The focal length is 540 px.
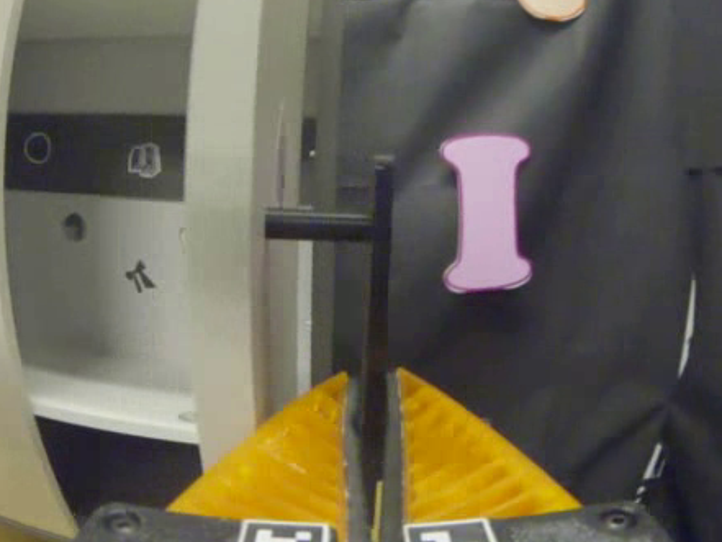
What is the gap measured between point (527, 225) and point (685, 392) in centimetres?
51.6

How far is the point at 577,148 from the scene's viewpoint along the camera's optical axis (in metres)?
0.756

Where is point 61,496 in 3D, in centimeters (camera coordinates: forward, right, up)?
(39.3, -27.5, -25.9)

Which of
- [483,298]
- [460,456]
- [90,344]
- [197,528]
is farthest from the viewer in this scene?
[483,298]

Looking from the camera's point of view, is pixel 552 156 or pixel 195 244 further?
pixel 552 156

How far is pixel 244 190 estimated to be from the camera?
107 mm

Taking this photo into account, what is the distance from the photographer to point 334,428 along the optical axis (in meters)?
0.121

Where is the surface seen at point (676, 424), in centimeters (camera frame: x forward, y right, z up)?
(86.1, 60.8, -37.7)

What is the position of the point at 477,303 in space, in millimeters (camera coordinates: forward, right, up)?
(813, 182, -63)

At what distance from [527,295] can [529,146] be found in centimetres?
26.8

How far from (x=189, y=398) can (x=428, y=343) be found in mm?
450

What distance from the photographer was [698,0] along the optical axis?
0.618 metres

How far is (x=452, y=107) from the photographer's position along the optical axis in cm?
72.1

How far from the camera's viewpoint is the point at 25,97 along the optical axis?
0.496m

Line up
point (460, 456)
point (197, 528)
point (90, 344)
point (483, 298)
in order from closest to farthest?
point (197, 528) → point (460, 456) → point (90, 344) → point (483, 298)

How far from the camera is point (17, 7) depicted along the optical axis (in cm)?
27.9

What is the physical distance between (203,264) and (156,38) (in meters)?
0.501

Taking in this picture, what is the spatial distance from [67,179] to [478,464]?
574 mm

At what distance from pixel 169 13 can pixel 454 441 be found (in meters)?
0.470

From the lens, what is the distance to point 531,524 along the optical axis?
0.238ft

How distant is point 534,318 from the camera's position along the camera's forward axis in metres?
0.825

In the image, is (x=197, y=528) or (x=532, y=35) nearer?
(x=197, y=528)
